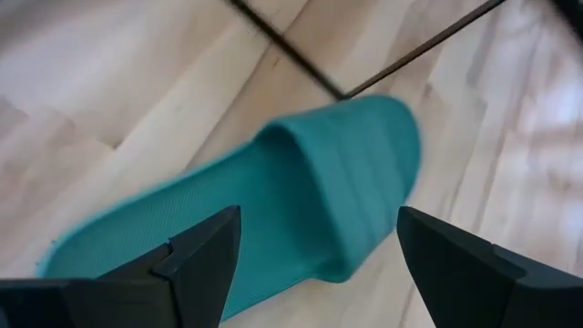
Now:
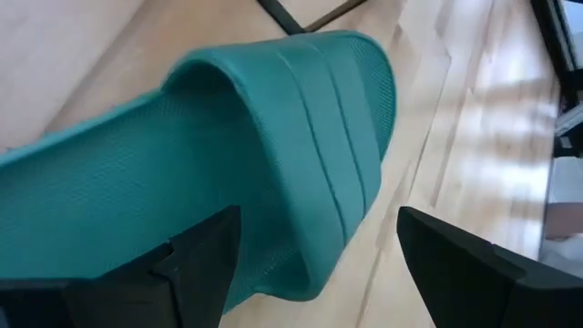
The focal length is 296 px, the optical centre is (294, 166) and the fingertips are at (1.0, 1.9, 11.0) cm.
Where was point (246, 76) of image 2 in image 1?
[305, 133]
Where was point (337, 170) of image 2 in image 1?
[366, 194]
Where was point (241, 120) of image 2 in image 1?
[302, 159]
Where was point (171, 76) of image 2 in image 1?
[260, 133]
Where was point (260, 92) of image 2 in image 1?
[313, 141]
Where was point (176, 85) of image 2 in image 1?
[262, 138]
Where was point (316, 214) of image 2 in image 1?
[349, 222]
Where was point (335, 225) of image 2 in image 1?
[365, 229]
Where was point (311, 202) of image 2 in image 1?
[346, 211]
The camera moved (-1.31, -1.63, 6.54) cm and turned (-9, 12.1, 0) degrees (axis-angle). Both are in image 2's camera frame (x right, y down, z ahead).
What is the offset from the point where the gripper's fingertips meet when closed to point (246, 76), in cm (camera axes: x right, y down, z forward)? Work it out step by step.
Same point in image 1: (305, 133)
Lens distortion: small
With the camera's turn undone = (305, 133) rotated by (9, -12.1, 0) degrees = (241, 84)
Disparity in y = 84 - 76 = 8 px, too small to triangulate
Depth by eye ≈ 9.6 cm
Right of the camera = (x - centre x) × depth / focal length = (246 - 294) × 9.6 / 296 = -1.6 cm
Down from the camera = (y - centre y) × depth / focal length = (76 - 166) × 9.6 / 296 = -2.9 cm
From the fingertips = (right, down, depth) - fingertips = (-1.6, -2.9, 9.6) - (1.0, 1.9, 11.0) = (-2.6, -4.8, -1.4) cm
Between the fingers? no
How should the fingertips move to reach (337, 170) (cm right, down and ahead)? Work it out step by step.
Same point in image 1: (366, 194)
Lens distortion: small
With the camera's turn undone = (366, 194) rotated by (9, -12.1, 0) degrees = (302, 147)
Disparity in x = 302 - 337 = -35 px
Pixels from centre = 302 - 294 = 8 px
Depth = (focal length × move right - pixels from centre × move ahead) / disparity = (296 × (-1.31) - 8 × 6.54) / (-35) = (-387.76 - 52.32) / (-35) = -440.08 / (-35) = 12.6 cm
Right of the camera = (x - centre x) × depth / focal length = (337 - 294) × 12.6 / 296 = 1.8 cm
Down from the camera = (y - centre y) × depth / focal length = (170 - 166) × 12.6 / 296 = 0.2 cm
From the fingertips = (right, down, depth) - fingertips = (1.8, 0.2, 12.6) - (1.0, 1.9, 11.0) = (0.8, -1.7, 1.6) cm
Between the fingers? no
